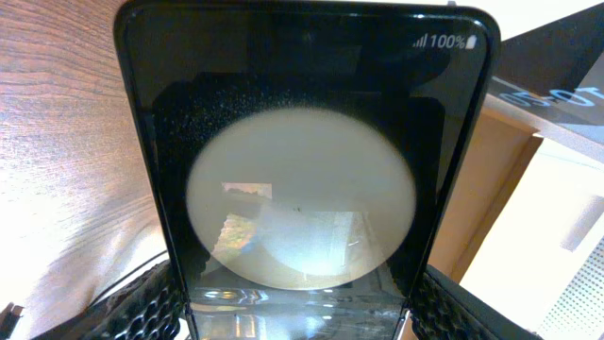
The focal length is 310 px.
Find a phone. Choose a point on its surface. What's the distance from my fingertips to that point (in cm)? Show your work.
Where the fingertips would meet: pixel (299, 279), depth ≈ 9.5 cm
Phone: pixel (307, 99), depth ≈ 6.3 cm
Forward = object depth − fingertip depth = 6.3 − 9.5 = -3.2 cm
Right of the fingertips ≈ 0.2 cm
Down from the fingertips ≈ -4.8 cm
Straight-line distance = √(forward² + right² + down²) = √((-3.2)² + 0.2² + (-4.8)²) = 5.8 cm
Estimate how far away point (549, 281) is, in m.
2.13
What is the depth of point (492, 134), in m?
0.91
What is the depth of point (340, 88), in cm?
6.2
